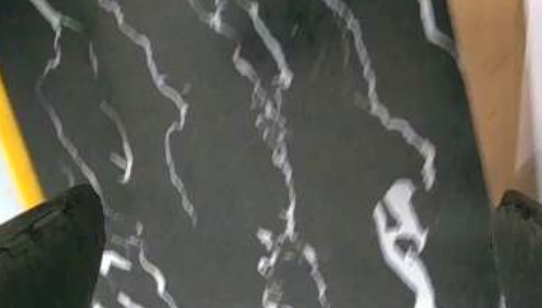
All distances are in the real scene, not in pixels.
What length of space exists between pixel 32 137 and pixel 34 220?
3.78 inches

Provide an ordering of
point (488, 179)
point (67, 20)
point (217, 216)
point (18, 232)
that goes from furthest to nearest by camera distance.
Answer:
1. point (217, 216)
2. point (67, 20)
3. point (488, 179)
4. point (18, 232)

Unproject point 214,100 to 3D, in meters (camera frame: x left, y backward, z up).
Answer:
(0.015, -0.174, 0.014)

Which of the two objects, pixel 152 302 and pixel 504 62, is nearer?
pixel 504 62

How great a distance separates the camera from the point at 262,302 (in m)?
0.215

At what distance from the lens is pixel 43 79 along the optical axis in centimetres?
19.3

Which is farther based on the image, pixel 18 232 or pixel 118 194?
pixel 118 194

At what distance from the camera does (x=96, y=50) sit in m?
0.179

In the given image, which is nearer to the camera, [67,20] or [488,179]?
[488,179]

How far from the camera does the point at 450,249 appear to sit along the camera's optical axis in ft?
0.566

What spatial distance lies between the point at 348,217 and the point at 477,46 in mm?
64

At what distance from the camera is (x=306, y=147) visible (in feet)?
0.562

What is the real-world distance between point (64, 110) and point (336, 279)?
9.5 centimetres

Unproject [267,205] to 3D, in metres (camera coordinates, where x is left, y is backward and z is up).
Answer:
(0.001, -0.189, -0.014)

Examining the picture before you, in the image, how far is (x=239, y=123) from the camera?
0.574ft

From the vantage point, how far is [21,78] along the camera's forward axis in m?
0.196

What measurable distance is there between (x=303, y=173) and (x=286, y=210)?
0.049 feet

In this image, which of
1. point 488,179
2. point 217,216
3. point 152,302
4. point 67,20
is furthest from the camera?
point 152,302

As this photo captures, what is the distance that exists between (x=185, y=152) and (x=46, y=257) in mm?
74

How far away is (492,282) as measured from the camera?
0.173 meters

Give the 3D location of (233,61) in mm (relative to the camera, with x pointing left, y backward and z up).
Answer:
(9, -164, 23)

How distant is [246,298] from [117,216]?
49mm

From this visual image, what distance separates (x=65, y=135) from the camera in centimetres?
20.4
